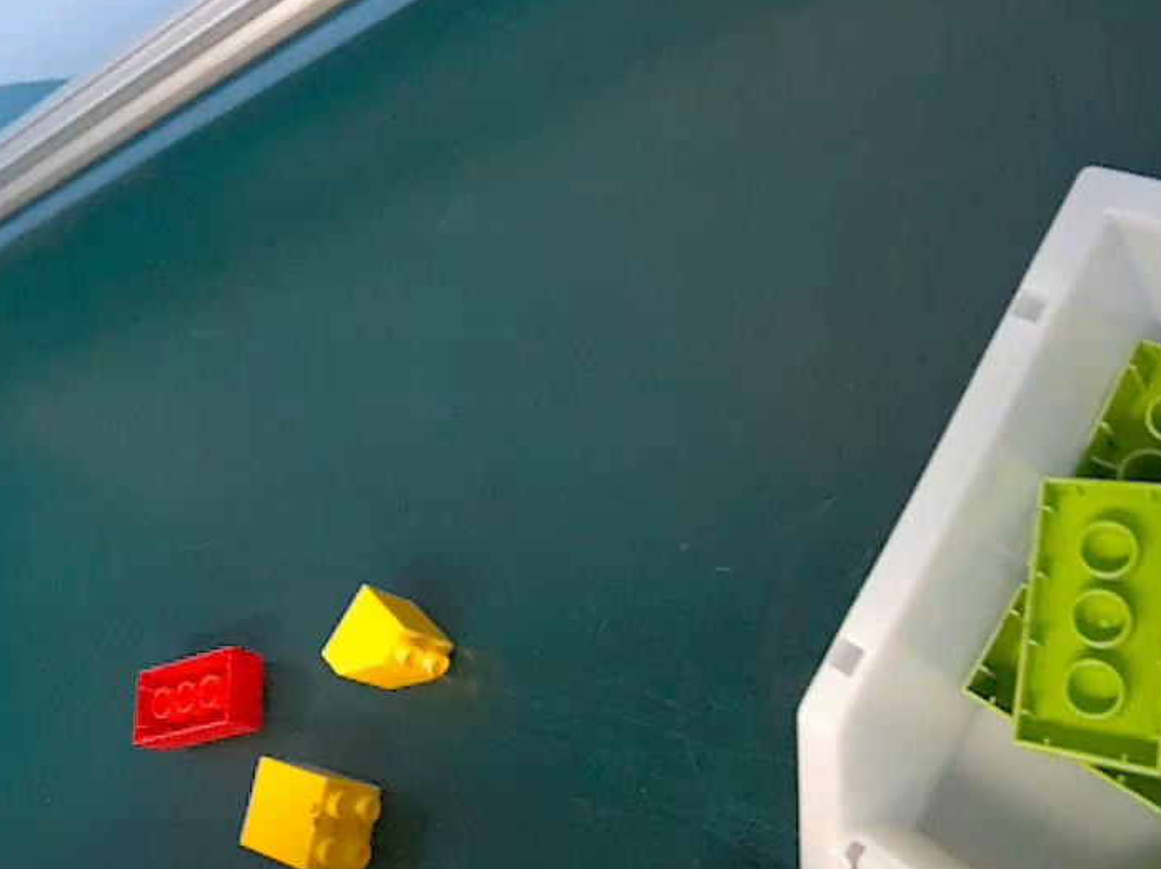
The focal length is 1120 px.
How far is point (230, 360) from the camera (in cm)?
60.0
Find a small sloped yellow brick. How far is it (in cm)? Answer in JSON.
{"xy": [382, 648], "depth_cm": 42.4}
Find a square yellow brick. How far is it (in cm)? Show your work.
Pixel: (303, 814)
Endpoints: (249, 804), (370, 836)
Apparent size = √((370 - 249)² + (836 - 804)²) = 125 px
Actual size ≈ 4.8 cm
Depth = focal length × actual size / apparent size = 1120 × 4.8 / 125 = 43.0 cm
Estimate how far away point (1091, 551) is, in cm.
27.9
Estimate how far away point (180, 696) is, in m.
0.50
